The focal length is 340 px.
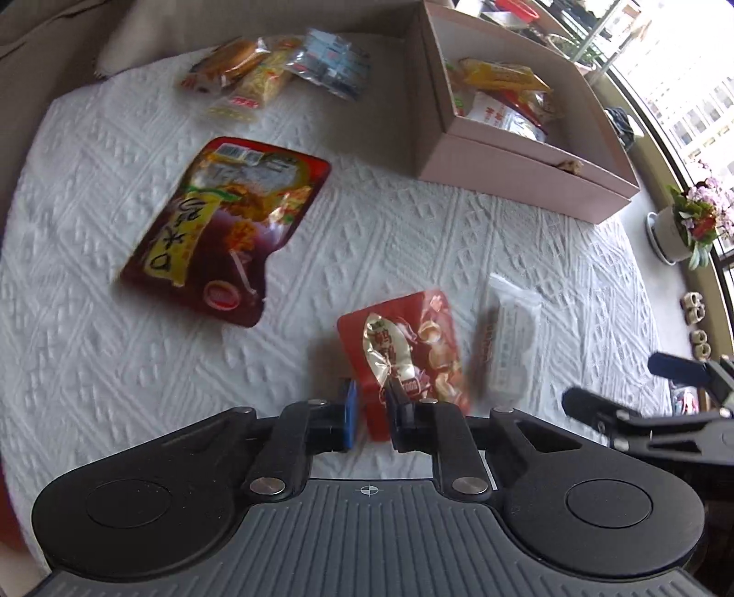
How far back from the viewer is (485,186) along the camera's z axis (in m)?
0.250

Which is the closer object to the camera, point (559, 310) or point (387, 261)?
point (387, 261)

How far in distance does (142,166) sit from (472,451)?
0.895 feet

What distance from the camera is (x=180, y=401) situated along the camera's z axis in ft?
0.558

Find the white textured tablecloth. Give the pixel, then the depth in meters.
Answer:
(138,368), 0.168 meters

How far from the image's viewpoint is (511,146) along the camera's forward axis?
0.672 feet

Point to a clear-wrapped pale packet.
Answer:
(512,340)

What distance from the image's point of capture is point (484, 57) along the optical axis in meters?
0.301

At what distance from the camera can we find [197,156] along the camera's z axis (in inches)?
8.29

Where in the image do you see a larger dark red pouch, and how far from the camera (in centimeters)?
(225, 230), 18.5 centimeters

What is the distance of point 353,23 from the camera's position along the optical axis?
265mm

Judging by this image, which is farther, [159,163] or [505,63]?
[505,63]

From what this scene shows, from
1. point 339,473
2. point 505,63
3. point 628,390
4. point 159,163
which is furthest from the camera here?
point 505,63

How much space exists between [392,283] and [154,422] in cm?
17.1

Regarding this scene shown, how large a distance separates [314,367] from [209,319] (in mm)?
68

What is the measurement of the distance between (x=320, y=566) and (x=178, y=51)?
0.400m

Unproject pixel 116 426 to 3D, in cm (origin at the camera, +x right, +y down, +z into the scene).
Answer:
(-15.1, 7.3, 15.4)

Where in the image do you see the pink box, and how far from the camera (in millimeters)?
(528,179), 237 millimeters

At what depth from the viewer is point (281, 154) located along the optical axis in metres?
0.219

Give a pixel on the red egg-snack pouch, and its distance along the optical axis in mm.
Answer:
(404, 354), 170 mm

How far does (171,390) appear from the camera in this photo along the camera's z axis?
17.1cm

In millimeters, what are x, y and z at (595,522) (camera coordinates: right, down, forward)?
(42, 40, 43)
